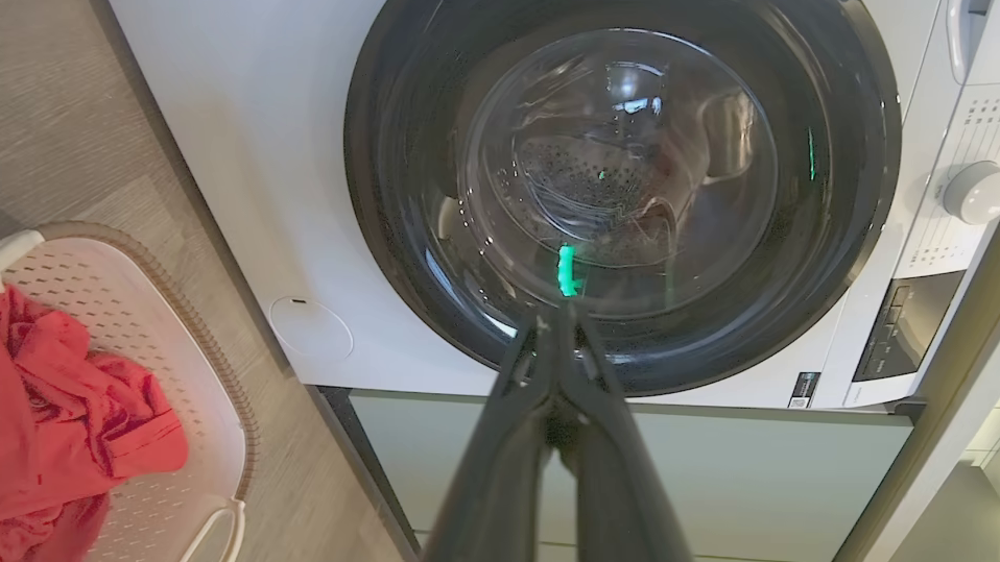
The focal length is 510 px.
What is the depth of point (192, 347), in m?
0.41
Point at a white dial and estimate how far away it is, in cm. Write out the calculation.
Position in the image: (977, 191)
Edges: (961, 219), (997, 163)
Size in pixels = √((997 - 961)² + (219 - 163)²) = 67 px
Physical size ≈ 5.0 cm
Distance = focal length × physical size / size in pixels = 510 × 5.0 / 67 = 38.1 cm
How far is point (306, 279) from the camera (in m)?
0.59
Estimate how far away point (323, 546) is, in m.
0.82
